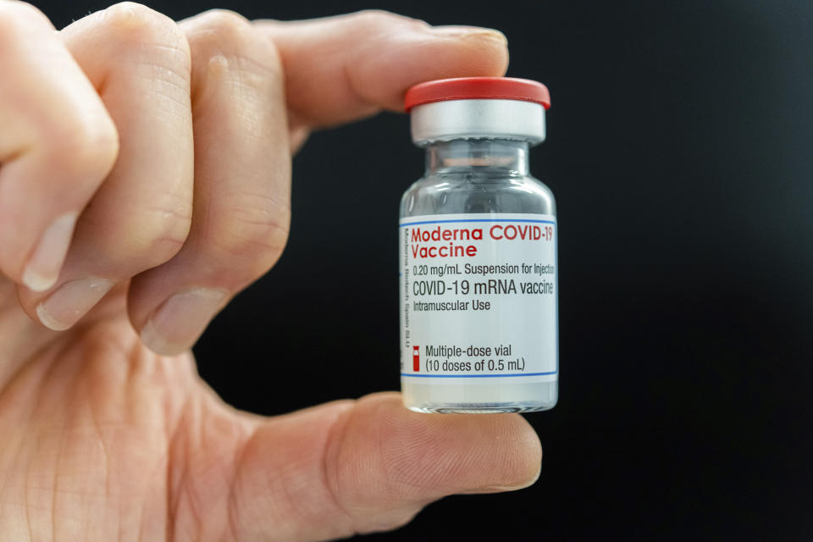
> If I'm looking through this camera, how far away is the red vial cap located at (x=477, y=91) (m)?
0.176 meters
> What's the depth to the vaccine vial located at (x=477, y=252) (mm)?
171 millimeters
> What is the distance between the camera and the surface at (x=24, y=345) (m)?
0.185 meters
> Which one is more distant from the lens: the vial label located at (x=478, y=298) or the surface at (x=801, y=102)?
the surface at (x=801, y=102)
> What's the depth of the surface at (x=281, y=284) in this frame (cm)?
26.1 centimeters
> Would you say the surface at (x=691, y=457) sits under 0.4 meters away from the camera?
yep
